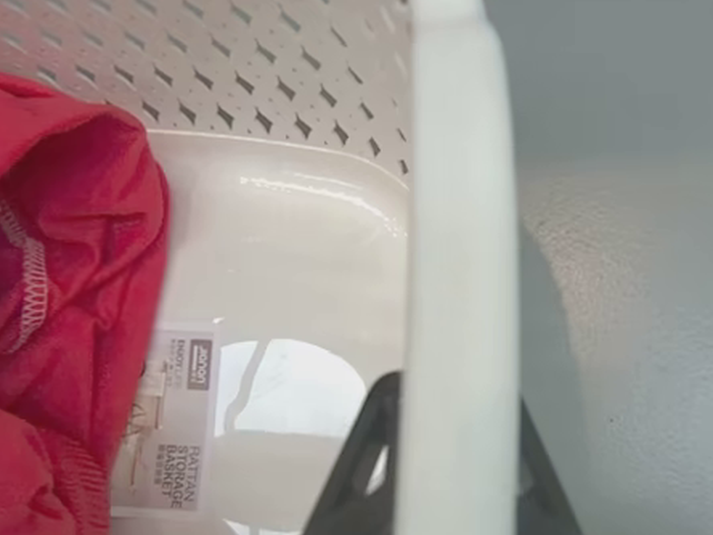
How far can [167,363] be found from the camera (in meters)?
0.225

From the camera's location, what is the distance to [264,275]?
0.740 ft

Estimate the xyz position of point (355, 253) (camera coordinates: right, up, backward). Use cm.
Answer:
(0.0, 0.4, -21.6)

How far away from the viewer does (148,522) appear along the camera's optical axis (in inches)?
8.43

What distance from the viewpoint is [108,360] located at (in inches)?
8.78

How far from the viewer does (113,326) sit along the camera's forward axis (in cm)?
22.6

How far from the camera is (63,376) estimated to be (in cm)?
21.7

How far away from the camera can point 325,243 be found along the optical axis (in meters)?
0.220

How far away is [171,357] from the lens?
22.5 cm

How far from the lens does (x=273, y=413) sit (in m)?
0.214

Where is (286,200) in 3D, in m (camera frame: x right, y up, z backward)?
(-0.018, 0.018, -0.226)
